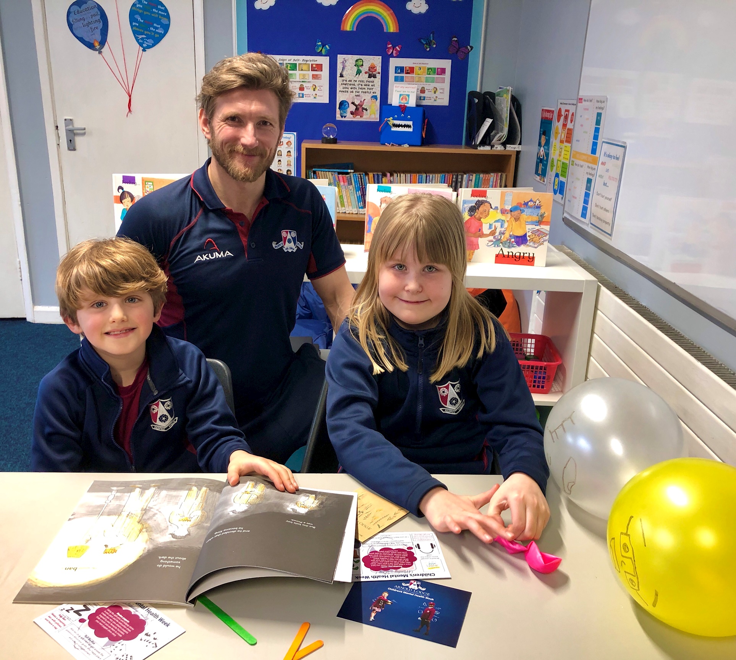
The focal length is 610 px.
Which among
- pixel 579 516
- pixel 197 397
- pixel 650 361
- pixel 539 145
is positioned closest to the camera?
pixel 579 516

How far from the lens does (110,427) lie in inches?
48.5

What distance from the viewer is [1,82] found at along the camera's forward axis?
11.7 feet

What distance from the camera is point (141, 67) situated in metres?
3.67

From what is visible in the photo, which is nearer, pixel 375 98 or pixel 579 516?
pixel 579 516

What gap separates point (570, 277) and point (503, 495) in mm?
1196

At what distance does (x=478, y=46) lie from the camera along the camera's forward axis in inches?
144

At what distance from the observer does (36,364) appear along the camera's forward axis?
3.36m

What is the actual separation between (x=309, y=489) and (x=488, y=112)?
10.1 ft

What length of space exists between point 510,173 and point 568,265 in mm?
1536

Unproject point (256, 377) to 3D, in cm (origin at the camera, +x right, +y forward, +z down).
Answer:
(-32, 175, 14)

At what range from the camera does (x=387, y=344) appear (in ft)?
4.26

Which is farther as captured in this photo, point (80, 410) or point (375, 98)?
point (375, 98)

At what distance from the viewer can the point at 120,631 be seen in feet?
2.48

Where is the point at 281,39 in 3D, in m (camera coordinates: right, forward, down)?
(-0.52, 3.67, -1.74)

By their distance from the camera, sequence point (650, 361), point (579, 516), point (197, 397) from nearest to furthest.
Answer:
point (579, 516), point (197, 397), point (650, 361)

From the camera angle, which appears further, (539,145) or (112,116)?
(112,116)

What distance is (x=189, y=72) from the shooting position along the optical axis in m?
3.70

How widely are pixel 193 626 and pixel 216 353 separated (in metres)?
1.03

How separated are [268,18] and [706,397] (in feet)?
10.9

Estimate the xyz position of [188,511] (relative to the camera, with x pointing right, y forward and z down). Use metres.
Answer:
(-0.28, 0.96, 0.28)

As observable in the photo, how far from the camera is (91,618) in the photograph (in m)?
0.77

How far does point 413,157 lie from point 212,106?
2.31m
